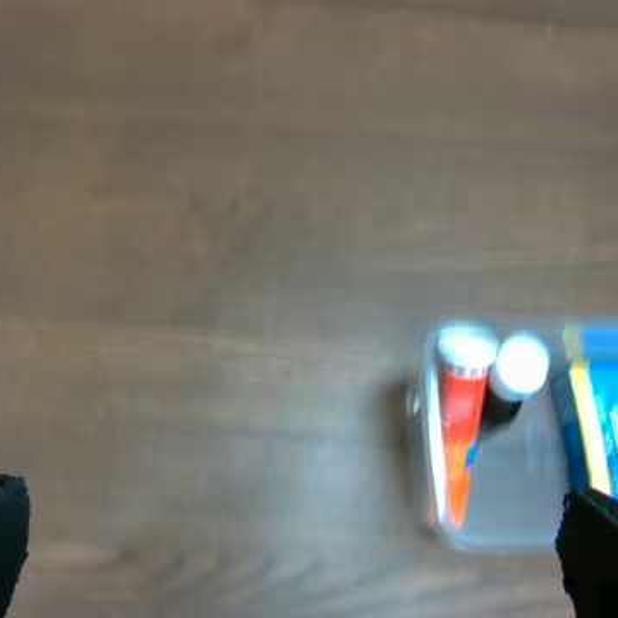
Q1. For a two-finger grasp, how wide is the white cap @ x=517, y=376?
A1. approximately 3.2 cm

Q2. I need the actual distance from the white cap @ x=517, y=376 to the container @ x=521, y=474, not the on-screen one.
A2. approximately 12.8 cm

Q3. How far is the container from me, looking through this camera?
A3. approximately 41.4 cm

